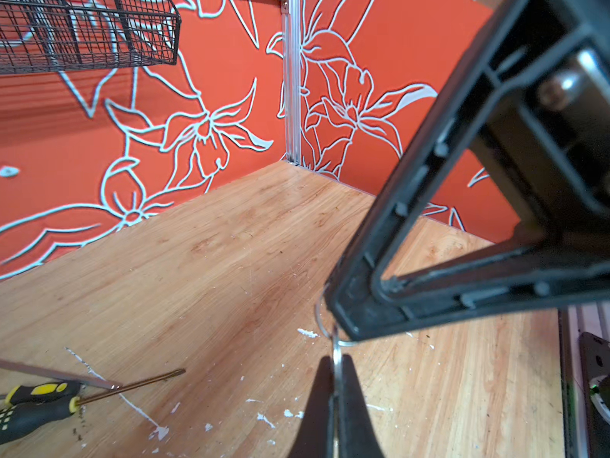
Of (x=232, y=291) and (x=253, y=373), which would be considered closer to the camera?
(x=253, y=373)

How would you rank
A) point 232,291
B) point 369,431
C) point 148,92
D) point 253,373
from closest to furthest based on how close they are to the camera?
1. point 369,431
2. point 253,373
3. point 232,291
4. point 148,92

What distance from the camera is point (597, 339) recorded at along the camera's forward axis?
32.6 centimetres

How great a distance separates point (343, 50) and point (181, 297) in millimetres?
603

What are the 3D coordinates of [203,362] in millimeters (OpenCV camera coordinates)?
(-121, 150, 336)

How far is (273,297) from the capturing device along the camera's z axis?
40.9 centimetres

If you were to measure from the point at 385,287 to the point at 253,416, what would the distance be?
29.1 centimetres

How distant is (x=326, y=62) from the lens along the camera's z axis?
0.65 meters

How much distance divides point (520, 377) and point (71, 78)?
746mm

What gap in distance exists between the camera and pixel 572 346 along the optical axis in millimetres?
326

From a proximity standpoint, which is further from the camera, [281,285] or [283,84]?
[283,84]

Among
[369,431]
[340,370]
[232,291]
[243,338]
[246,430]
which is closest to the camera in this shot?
[369,431]

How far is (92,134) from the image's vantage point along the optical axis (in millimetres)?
478

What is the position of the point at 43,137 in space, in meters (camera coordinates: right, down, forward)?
(-0.393, -0.131, 0.439)

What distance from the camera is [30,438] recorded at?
0.29 m

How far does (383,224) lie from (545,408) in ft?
1.26

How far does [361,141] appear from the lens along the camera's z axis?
68.4 cm

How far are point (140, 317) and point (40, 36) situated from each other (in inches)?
14.73

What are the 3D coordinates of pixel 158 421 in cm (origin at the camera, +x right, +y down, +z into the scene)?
(-14.8, 18.4, 29.2)

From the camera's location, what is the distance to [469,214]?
578 millimetres

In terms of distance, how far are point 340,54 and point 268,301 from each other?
56.4cm

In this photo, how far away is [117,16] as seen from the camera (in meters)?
0.42
